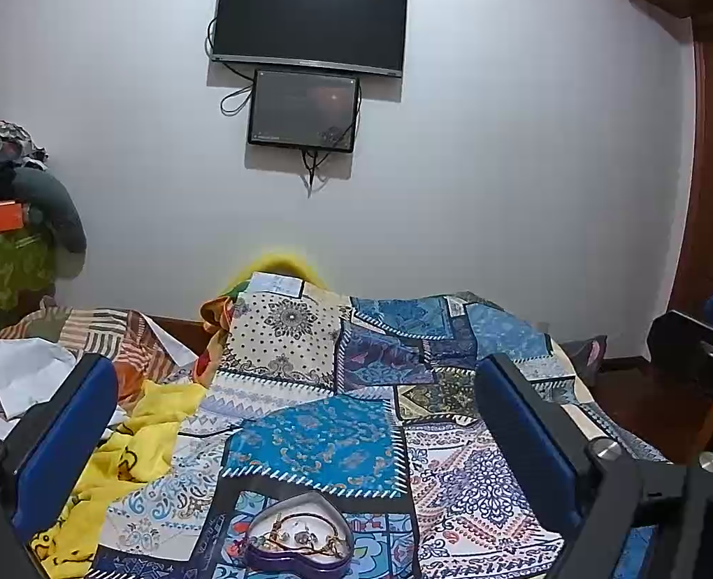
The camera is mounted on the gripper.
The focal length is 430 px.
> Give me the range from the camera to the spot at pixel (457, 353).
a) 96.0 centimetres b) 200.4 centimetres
a
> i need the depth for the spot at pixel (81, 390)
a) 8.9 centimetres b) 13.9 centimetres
a
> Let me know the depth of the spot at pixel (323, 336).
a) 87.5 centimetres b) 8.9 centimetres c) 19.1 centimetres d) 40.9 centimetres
a
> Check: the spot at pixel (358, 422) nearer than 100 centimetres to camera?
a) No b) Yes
b
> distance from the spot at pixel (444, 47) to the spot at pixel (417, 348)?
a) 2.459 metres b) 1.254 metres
b
